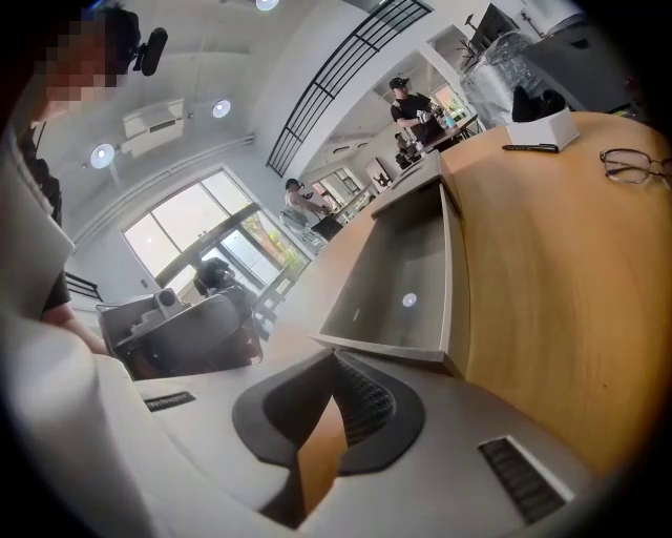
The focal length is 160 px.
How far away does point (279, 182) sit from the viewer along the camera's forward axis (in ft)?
17.684

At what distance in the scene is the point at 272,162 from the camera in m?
5.065

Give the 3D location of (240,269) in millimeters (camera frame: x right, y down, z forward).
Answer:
(-2803, 120, 4237)

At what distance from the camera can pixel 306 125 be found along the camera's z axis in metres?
3.733

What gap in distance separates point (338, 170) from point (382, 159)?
7.899 ft

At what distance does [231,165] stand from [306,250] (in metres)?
4.056

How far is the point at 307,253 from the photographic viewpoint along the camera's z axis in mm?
5598

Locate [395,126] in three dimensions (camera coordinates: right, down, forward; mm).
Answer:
(2699, -6363, 5613)

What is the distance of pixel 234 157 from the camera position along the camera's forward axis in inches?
174.12

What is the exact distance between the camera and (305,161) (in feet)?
14.974

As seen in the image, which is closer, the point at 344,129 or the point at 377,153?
the point at 344,129

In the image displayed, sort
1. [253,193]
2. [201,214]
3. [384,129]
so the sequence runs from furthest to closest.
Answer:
[384,129] → [253,193] → [201,214]

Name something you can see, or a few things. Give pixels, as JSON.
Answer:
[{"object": "drawer", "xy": [404, 283]}]

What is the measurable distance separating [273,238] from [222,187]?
8.338 feet

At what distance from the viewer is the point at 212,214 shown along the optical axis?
4.000 m

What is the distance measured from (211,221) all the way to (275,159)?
123.26 inches

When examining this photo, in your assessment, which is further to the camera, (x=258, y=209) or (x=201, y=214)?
(x=258, y=209)

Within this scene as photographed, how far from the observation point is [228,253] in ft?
13.415
